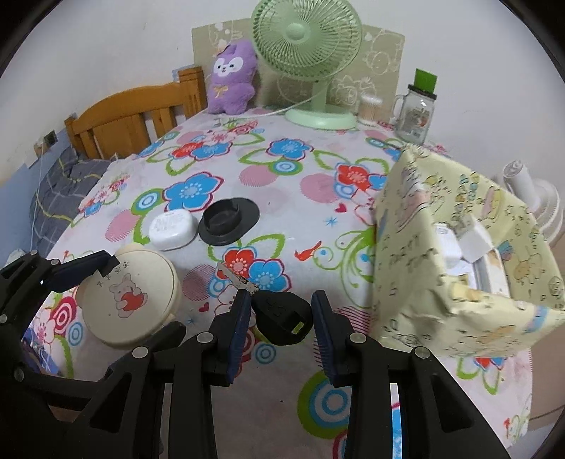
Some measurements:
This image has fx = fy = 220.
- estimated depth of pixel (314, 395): 124 millimeters
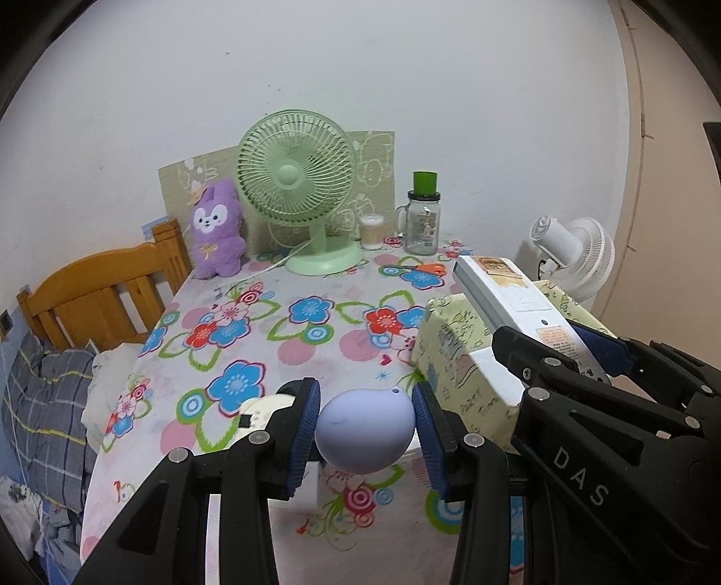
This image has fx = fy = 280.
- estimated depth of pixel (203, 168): 516 millimeters
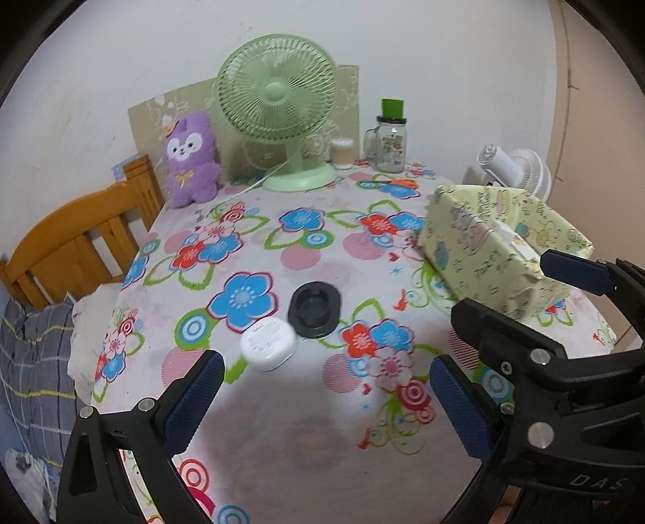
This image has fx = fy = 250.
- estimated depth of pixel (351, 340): 229 millimeters
